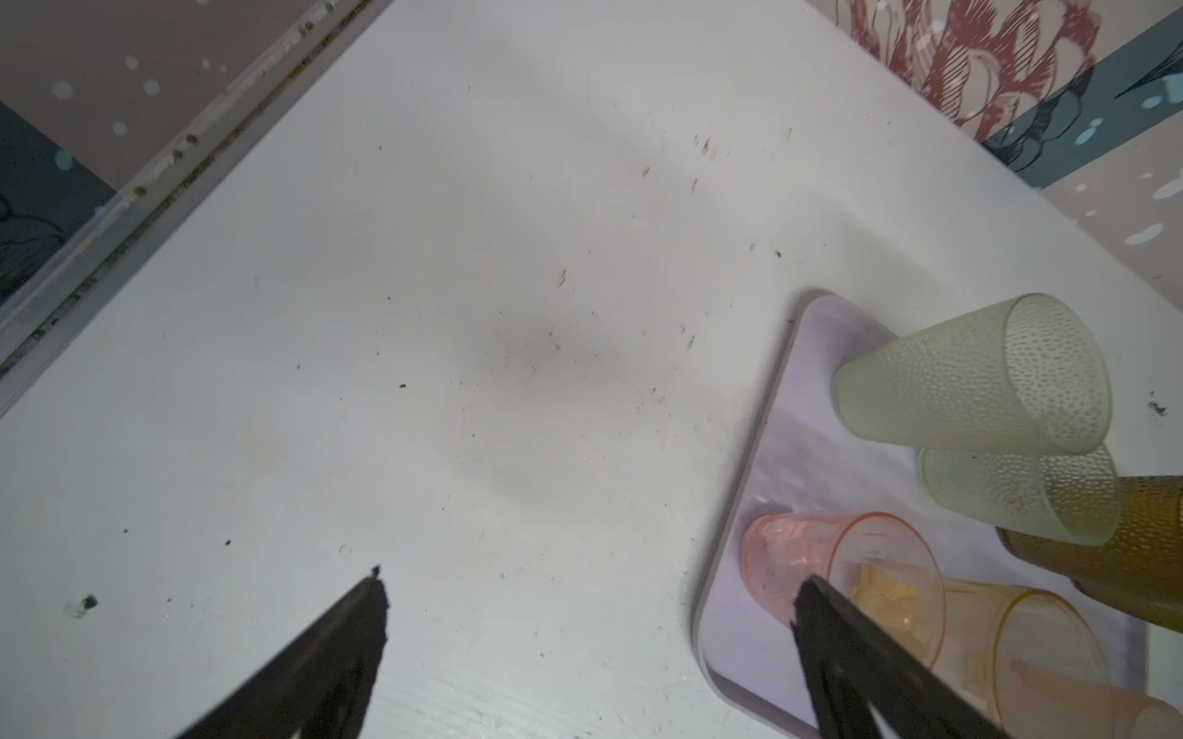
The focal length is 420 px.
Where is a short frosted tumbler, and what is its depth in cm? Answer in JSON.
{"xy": [995, 380], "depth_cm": 21.0}
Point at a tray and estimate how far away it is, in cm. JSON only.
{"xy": [815, 468], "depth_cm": 29.9}
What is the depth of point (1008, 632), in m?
0.211
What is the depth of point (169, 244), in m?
0.218
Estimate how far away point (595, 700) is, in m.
0.230
